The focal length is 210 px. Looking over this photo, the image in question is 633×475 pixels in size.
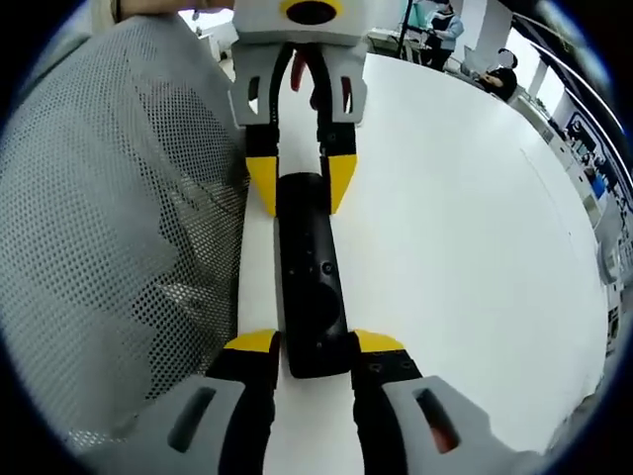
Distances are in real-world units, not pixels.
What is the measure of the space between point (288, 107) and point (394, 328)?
297 mm

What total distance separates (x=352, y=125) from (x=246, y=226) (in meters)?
0.114

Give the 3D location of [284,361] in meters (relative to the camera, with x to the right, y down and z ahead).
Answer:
(-0.020, 0.082, 0.121)

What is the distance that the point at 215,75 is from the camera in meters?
0.161

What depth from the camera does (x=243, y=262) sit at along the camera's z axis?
152mm

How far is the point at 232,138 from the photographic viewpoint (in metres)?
0.191

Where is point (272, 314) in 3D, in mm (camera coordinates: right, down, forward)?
(-29, 53, 135)

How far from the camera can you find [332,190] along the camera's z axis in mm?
151

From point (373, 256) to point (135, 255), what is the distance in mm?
169

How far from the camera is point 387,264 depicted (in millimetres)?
154

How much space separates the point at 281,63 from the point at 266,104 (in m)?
0.034

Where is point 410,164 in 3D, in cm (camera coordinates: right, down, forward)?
(10.8, -8.2, 20.6)

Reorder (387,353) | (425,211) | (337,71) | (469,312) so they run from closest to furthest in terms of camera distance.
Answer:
(387,353), (337,71), (469,312), (425,211)

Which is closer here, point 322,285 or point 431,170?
point 322,285

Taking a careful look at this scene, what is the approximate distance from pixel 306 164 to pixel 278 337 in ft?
0.522

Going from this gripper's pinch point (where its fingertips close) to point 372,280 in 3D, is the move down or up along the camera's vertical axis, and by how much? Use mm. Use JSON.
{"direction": "up", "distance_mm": 24}

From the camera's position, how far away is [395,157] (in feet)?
0.689

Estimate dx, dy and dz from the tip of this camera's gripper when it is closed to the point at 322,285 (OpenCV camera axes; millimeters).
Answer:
(-6, -25, 4)

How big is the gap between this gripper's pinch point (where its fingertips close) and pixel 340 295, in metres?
0.019

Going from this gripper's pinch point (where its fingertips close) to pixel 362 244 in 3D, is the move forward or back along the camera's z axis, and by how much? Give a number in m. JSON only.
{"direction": "forward", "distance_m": 0.034}

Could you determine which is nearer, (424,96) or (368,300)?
(368,300)

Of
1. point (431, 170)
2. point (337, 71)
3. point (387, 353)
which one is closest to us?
point (387, 353)

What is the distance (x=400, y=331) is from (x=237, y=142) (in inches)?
9.18

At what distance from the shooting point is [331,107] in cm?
12.0

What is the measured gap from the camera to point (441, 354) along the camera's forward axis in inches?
4.71

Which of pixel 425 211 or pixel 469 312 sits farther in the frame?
pixel 425 211

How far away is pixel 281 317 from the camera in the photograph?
0.135m
